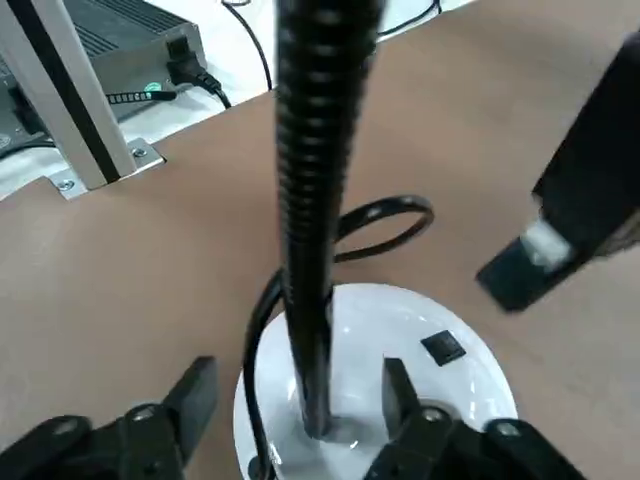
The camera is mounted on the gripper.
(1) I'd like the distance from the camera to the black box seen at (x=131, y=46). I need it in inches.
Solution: About 14.4 in.
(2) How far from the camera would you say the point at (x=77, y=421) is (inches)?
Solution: About 3.9 in.
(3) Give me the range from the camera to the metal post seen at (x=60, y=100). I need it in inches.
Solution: Looks like 9.9 in.
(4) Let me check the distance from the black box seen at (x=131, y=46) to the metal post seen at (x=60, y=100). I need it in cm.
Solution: About 14.8 cm, straight-line.
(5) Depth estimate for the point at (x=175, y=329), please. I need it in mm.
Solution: Close to 232 mm.
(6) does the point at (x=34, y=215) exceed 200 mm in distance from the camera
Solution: Yes
